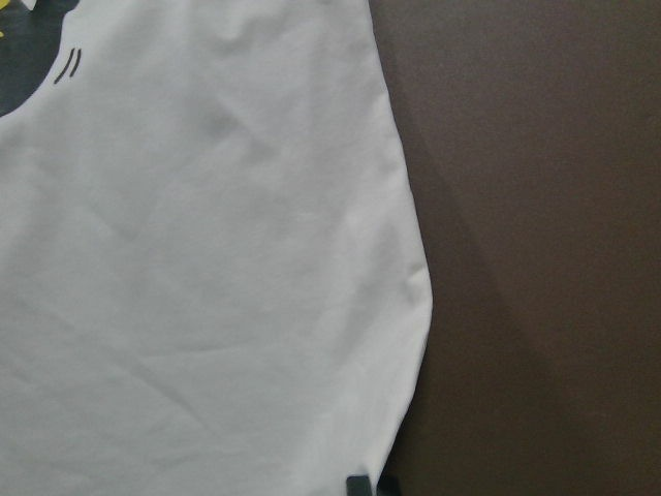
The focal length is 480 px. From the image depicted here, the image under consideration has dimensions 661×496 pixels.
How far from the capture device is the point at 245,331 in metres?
0.226

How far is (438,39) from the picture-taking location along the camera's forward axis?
21.9 cm

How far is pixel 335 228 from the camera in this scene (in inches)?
8.72

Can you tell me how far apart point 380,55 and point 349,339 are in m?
0.133

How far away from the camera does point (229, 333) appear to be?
0.748 ft

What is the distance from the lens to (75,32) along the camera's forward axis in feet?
0.825

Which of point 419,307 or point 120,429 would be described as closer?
point 419,307

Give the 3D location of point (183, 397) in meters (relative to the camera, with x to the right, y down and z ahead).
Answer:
(-0.072, 0.073, 0.230)

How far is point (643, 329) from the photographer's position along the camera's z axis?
0.642 ft

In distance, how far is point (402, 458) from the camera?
21.0 centimetres

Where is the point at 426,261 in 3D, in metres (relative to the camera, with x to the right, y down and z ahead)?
(0.042, 0.007, 0.213)

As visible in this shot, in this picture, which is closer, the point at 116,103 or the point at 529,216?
the point at 529,216

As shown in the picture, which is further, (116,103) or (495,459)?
(116,103)

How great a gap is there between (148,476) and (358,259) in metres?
0.146

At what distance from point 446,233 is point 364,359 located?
6.8cm

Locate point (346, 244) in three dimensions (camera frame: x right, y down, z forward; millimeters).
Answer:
(7, -1, 220)

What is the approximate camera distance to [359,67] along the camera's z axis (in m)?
0.224

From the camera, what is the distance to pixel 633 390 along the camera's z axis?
0.195 meters

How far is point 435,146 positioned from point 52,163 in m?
0.196

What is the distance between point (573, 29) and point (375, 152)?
0.331 ft

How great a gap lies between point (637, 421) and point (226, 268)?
0.621 ft
